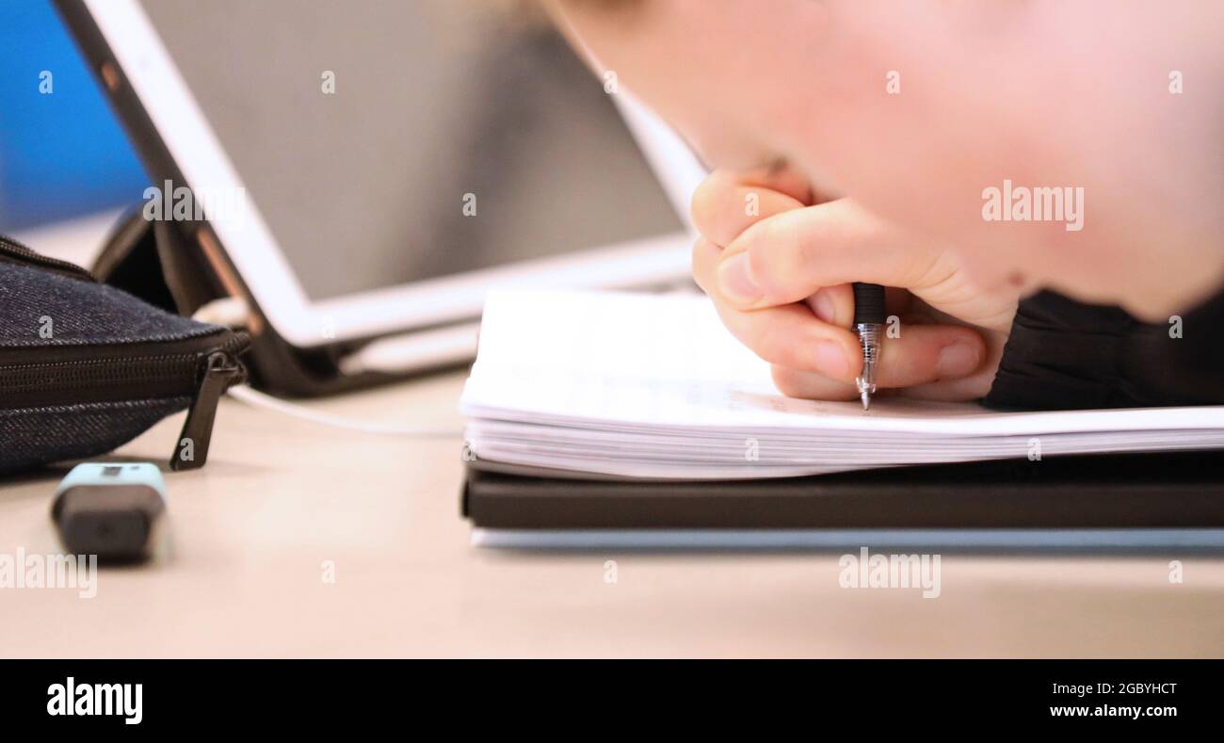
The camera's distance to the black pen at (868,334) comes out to 485 millimeters.
